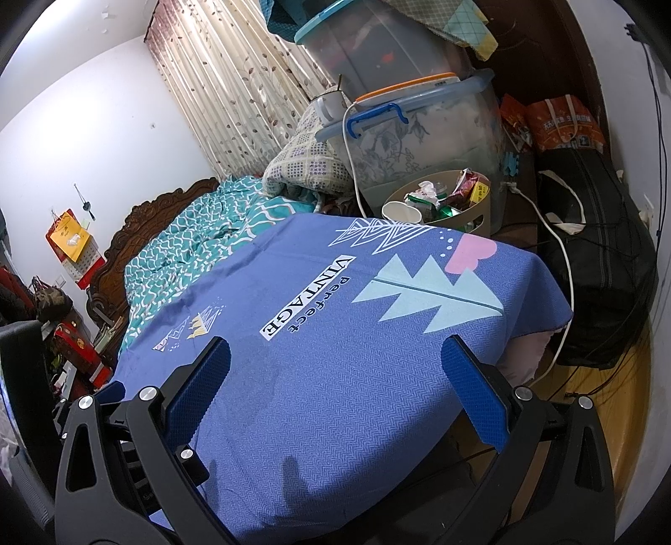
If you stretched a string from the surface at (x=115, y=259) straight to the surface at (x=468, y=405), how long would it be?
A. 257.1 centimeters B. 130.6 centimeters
A.
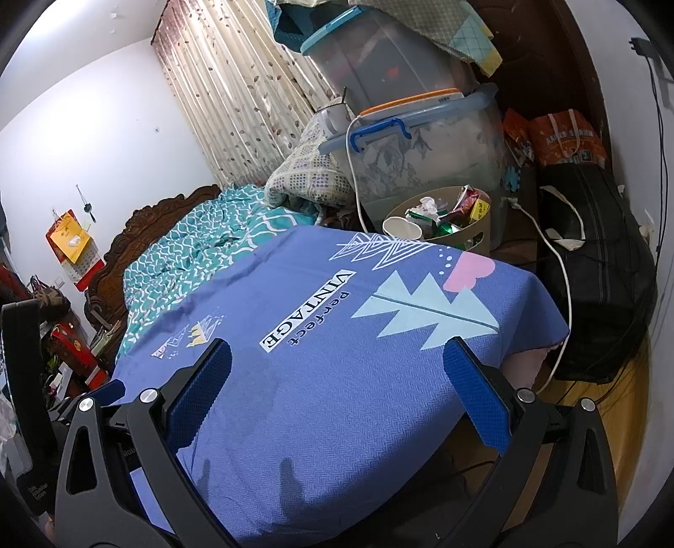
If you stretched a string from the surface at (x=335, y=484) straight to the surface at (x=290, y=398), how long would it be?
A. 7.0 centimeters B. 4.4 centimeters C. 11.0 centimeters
C.
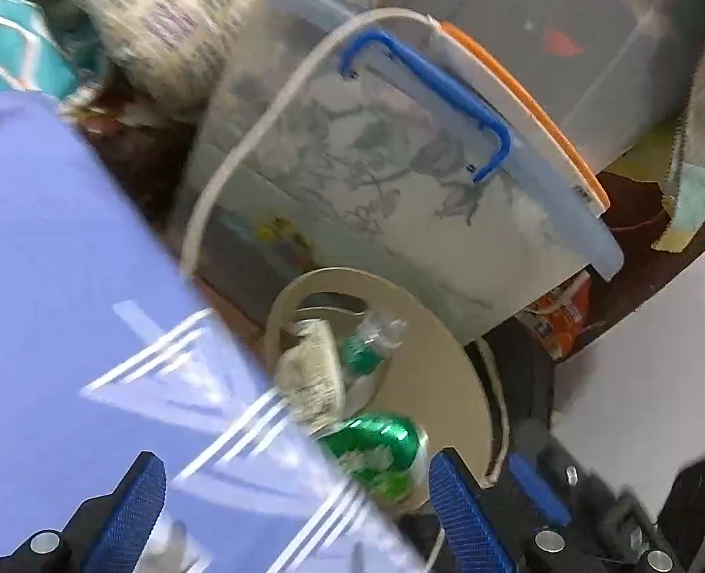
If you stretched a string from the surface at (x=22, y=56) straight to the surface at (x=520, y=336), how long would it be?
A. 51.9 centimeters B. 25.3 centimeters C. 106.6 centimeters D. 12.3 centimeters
C.
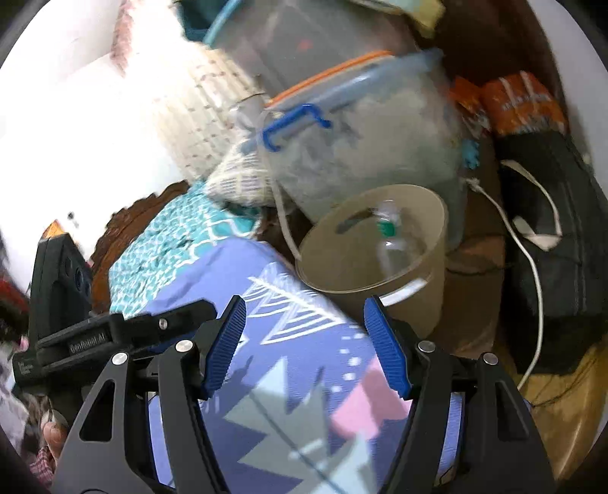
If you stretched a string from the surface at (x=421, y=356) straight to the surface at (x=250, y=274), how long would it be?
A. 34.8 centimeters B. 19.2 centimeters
A.
